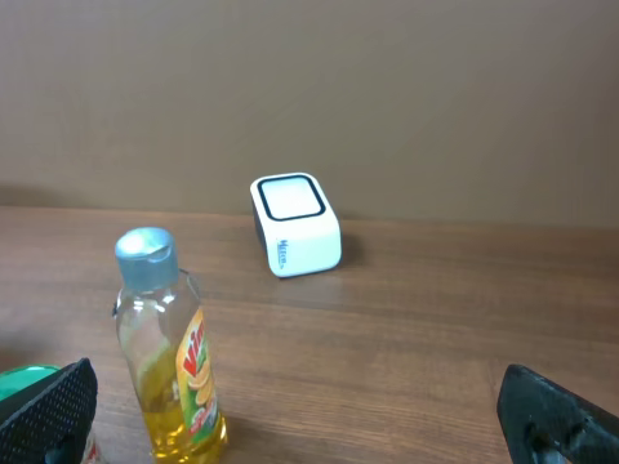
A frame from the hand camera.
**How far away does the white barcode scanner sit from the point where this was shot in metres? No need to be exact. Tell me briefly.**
In this image, the depth of the white barcode scanner is roughly 0.48 m.

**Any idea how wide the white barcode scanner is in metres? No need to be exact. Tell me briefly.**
To grasp the white barcode scanner, the gripper must open about 0.09 m.

